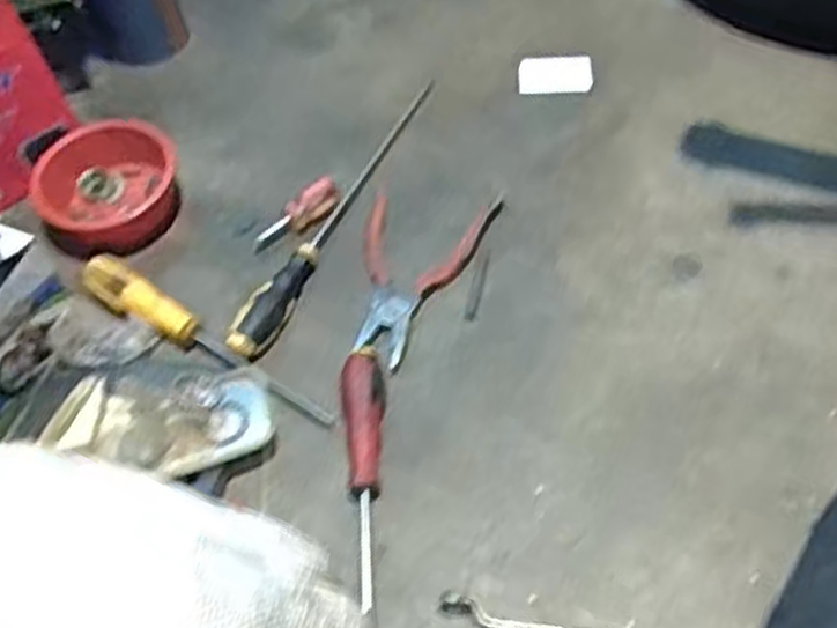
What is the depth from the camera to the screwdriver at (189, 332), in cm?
71.6
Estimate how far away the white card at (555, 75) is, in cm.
89.2
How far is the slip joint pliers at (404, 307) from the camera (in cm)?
77.3
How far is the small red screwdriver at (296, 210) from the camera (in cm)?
78.6
